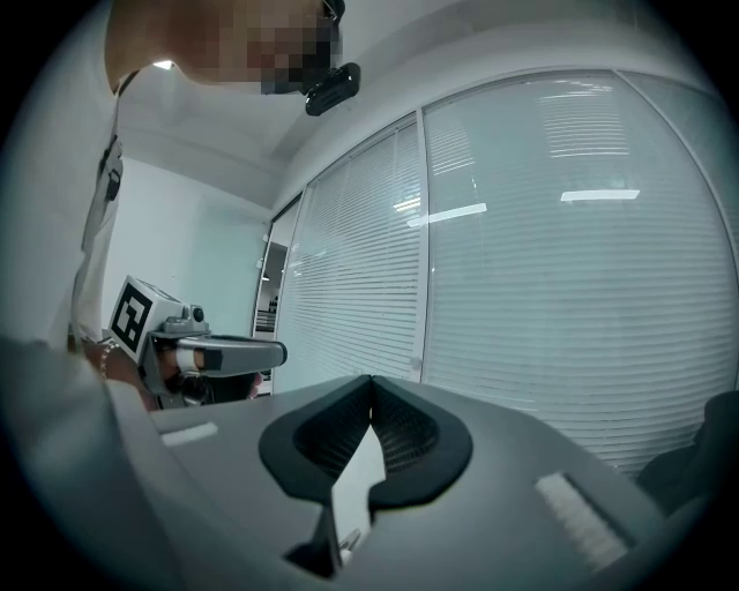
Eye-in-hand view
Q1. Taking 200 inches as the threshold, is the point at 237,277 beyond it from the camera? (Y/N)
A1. N

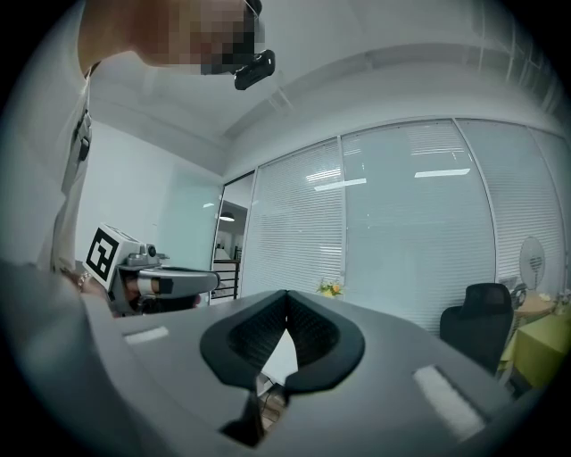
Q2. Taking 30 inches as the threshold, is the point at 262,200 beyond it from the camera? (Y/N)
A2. Y

